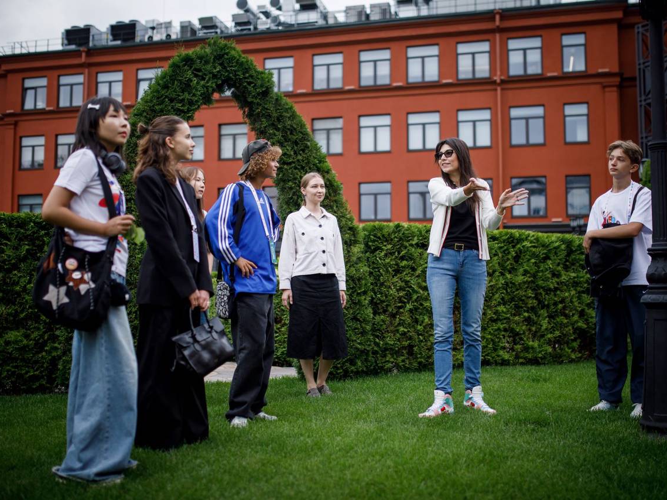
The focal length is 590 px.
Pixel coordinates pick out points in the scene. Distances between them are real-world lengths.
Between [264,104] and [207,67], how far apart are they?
856 millimetres

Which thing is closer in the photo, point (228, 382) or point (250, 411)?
point (250, 411)

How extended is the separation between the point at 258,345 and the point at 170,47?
31730mm

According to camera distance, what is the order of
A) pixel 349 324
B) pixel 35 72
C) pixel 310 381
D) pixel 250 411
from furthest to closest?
pixel 35 72 > pixel 349 324 > pixel 310 381 > pixel 250 411

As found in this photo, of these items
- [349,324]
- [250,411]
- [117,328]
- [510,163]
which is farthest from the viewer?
[510,163]

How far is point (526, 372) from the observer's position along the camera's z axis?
27.8ft

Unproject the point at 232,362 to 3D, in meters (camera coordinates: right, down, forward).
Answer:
(-1.85, 2.06, 10.84)

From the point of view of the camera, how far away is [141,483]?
332 centimetres

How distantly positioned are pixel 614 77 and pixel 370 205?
43.2 feet

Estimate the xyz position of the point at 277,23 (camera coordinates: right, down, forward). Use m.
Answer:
(-3.16, -12.75, 33.22)

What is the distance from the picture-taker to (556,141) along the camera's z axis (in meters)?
28.8

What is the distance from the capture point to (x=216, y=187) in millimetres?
31988

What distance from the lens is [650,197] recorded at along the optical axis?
5178 millimetres

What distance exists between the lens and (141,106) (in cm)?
698

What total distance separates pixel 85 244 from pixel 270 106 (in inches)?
185

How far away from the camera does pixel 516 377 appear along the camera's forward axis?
7944 millimetres

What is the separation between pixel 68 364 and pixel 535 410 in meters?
5.17

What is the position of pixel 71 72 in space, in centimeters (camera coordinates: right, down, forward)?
(-1523, -1032, 3432)

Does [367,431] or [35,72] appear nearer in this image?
[367,431]

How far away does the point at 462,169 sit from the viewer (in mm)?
5527

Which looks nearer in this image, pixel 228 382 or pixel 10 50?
pixel 228 382

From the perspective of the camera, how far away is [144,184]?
396cm

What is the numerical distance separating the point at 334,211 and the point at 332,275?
4.74ft
